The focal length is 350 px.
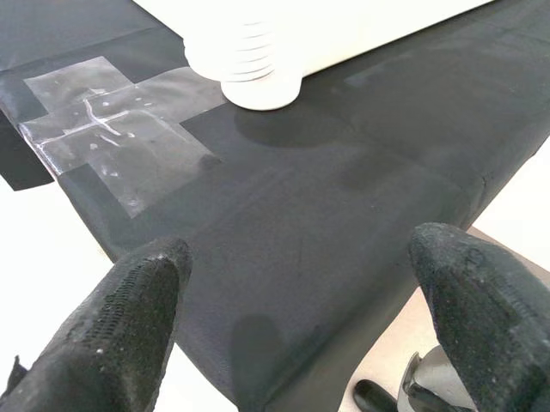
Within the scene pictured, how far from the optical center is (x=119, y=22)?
0.310 m

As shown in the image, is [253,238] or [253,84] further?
[253,84]

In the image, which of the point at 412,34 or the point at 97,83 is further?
the point at 412,34

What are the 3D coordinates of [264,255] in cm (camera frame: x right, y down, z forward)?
(-0.6, 2.4, 16.3)

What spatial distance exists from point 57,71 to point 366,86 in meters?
0.231

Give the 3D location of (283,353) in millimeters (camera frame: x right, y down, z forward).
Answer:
(2, 58, 135)

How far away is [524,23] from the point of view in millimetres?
335

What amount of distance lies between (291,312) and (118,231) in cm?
9.1

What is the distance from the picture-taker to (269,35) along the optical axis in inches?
7.62

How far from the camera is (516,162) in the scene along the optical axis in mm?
227

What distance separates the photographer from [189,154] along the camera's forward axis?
0.205 metres

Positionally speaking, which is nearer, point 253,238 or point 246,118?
point 253,238

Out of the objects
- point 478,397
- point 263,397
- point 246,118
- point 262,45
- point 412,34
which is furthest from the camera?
point 412,34

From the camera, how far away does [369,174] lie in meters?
0.201

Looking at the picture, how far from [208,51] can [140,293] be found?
6.67 inches

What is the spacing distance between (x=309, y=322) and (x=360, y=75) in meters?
0.200

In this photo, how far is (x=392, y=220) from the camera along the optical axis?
0.180 metres

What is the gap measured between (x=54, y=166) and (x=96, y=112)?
0.051 meters

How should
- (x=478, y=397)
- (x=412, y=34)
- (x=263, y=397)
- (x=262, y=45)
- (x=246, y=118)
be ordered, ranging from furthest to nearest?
(x=412, y=34), (x=246, y=118), (x=262, y=45), (x=263, y=397), (x=478, y=397)

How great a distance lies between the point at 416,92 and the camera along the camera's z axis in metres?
0.257

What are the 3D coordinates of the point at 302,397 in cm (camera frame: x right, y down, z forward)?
(1.0, 7.5, 13.5)

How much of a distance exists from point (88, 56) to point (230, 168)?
173 millimetres

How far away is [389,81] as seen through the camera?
0.264 metres
